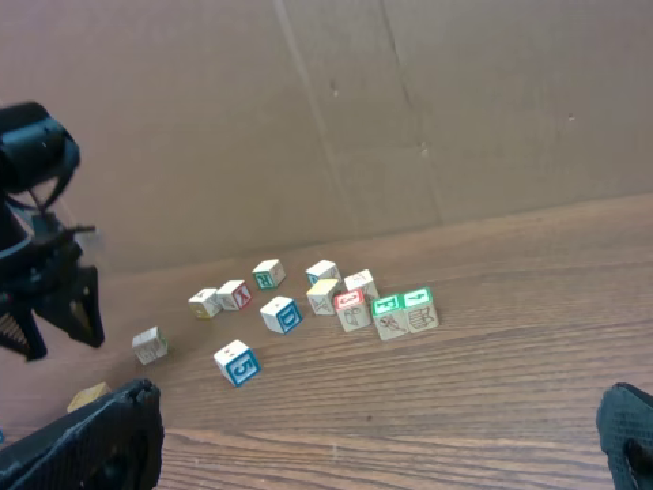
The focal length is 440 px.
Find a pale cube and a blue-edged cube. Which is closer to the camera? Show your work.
Pale cube: at (280, 313), depth: about 50.4 cm
Blue-edged cube: at (236, 360), depth: about 44.0 cm
Compare the depths: 44.0 < 50.4
Closer to the camera: blue-edged cube
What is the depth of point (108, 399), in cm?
7.8
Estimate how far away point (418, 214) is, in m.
0.660
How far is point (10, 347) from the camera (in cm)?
41.2
